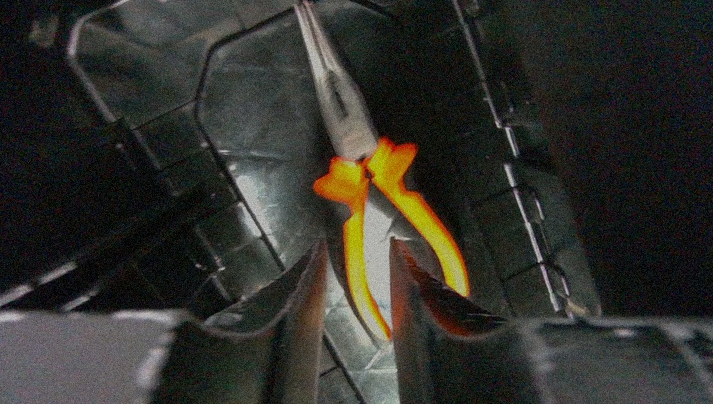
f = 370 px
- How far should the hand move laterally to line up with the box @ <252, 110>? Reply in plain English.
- The arm's lateral step to align the jaws with the box @ <252, 110> is 4.9 cm left.
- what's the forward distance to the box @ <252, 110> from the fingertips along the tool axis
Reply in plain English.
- The fingertips would draw even with the box @ <252, 110> after a forward move of 6.1 cm.
